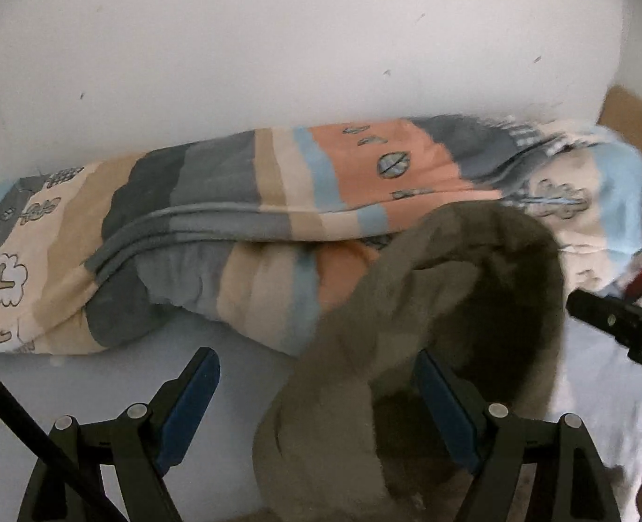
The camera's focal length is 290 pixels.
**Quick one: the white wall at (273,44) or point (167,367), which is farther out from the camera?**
The white wall at (273,44) is farther.

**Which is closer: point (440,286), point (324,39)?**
It looks like point (440,286) is nearer.

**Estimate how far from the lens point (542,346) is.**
It's roughly 17 centimetres from the lens.

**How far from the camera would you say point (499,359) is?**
The camera is 19 centimetres from point (499,359).

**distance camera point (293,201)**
The depth is 31 centimetres.

